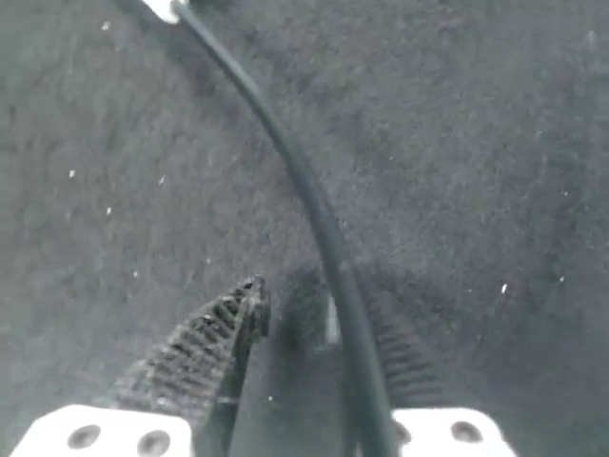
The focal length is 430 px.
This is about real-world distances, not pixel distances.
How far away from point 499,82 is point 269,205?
0.09m

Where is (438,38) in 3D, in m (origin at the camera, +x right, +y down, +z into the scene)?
(0.047, -0.062, 0.146)

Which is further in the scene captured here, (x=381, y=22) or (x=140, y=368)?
(x=381, y=22)

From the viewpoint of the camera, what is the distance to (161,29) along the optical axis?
5.53 inches

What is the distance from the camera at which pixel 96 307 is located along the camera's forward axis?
0.432ft

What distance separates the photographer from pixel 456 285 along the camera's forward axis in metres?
0.14

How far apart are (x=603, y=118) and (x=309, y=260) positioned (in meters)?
0.11

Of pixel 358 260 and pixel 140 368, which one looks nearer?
pixel 140 368

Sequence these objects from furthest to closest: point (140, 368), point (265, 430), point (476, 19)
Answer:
point (476, 19)
point (265, 430)
point (140, 368)

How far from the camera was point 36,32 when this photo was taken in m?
0.14

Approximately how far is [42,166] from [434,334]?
5.26 inches

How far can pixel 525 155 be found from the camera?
0.14 m

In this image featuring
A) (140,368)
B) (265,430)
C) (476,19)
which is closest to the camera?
(140,368)

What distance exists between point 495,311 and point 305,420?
2.71 inches

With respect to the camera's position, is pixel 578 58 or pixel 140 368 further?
pixel 578 58

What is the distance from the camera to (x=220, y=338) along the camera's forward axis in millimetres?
100

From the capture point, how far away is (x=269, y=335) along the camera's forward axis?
12.7 cm

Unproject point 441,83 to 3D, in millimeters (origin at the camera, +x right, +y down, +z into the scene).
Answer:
(48, -46, 145)

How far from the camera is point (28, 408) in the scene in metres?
0.13

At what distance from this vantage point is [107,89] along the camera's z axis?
0.452ft

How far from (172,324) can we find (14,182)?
0.214ft

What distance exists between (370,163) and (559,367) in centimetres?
9.0

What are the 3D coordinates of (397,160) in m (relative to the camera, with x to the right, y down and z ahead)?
(0.032, -0.020, 0.142)
